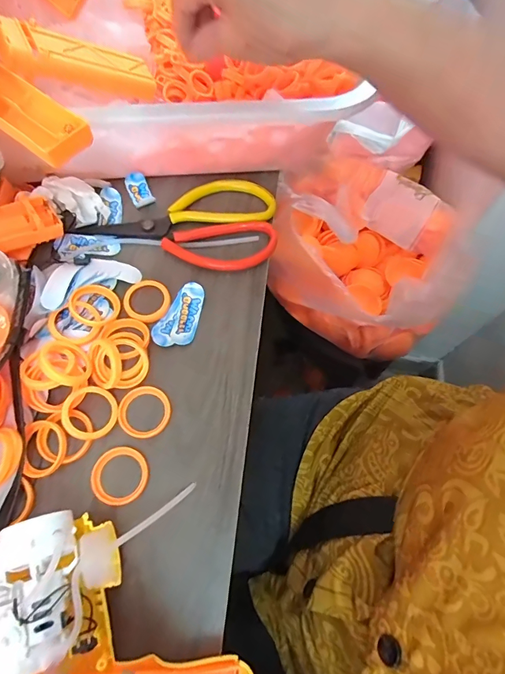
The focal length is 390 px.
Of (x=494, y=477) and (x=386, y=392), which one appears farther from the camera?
(x=386, y=392)

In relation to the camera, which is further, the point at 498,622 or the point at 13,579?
the point at 13,579

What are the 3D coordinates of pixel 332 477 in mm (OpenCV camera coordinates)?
(65, 115, 322)

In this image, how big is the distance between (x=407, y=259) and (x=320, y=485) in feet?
1.29

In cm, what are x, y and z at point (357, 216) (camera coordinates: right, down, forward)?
(16.2, -18.6, 60.9)

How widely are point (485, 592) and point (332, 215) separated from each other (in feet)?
1.41

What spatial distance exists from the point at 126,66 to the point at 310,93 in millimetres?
144

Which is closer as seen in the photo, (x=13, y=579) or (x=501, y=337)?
(x=13, y=579)

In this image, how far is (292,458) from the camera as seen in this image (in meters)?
0.35

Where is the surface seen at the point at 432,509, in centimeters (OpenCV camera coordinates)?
(9.3, 8.9, 20.5)

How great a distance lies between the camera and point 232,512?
25.5cm

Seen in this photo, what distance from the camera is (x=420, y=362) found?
1.00 metres

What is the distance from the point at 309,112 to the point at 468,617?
0.30 meters

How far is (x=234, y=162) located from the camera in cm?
34.2

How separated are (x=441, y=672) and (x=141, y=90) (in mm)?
403

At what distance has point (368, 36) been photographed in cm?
21.8

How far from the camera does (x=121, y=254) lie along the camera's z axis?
0.32 meters

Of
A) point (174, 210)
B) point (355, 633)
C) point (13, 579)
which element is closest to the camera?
point (13, 579)

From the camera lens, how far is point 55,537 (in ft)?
0.67

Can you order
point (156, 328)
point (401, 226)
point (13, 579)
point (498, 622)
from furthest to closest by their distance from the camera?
point (401, 226) → point (156, 328) → point (13, 579) → point (498, 622)

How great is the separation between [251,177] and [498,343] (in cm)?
70.4

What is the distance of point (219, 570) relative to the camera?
23.9 cm

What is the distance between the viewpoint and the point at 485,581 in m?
0.16
